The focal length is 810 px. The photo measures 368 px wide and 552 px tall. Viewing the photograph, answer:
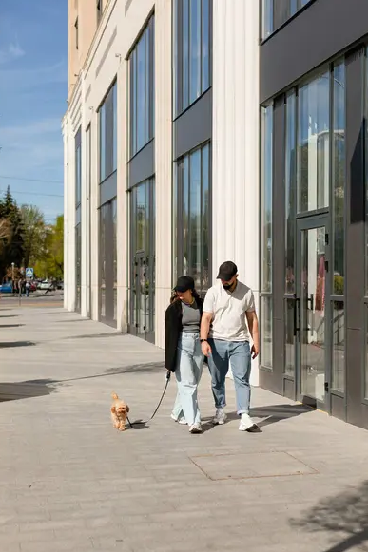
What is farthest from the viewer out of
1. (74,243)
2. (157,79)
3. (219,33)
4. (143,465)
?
(74,243)

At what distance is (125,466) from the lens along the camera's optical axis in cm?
700

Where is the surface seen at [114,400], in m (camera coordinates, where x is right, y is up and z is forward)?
(-0.75, -1.34, 8.75)

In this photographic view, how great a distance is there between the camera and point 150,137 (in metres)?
21.2

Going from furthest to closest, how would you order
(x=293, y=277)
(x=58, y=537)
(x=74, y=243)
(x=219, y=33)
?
(x=74, y=243)
(x=219, y=33)
(x=293, y=277)
(x=58, y=537)

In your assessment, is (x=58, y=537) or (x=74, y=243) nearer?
(x=58, y=537)

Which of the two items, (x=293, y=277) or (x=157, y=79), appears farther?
(x=157, y=79)

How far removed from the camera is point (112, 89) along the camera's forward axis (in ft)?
96.3

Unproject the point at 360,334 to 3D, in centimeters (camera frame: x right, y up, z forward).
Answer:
(186, -62, 855)

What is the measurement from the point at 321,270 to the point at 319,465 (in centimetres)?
331

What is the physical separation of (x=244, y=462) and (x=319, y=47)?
5285 mm

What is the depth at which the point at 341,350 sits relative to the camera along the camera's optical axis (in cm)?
914

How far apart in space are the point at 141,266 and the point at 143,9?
23.0 feet

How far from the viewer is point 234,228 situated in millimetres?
13250

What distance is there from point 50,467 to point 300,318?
4629 millimetres

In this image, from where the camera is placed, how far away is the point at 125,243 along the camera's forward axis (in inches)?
1009

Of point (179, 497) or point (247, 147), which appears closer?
point (179, 497)

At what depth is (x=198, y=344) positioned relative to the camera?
8.68 m

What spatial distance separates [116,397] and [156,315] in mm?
11387

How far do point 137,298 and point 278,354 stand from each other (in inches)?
504

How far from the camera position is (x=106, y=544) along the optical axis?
4.85m

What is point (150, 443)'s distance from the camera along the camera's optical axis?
8.01 m

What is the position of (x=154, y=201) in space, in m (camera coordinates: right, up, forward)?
(-0.76, 1.92, 21.01)
